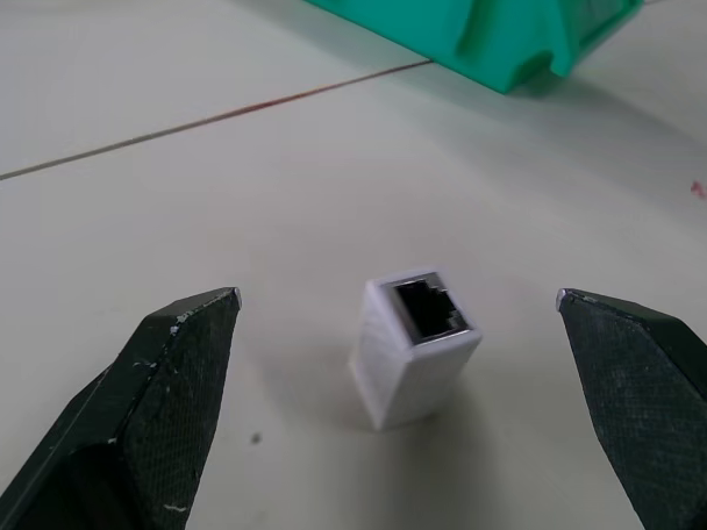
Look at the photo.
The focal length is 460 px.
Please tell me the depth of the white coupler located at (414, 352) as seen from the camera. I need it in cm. 9.7 cm
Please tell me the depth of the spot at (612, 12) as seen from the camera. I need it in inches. 9.1 in
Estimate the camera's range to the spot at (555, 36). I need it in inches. 7.7 in
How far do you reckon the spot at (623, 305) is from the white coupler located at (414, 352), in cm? 4.1 cm
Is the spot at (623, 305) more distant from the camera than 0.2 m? no
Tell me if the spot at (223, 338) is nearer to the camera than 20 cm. yes
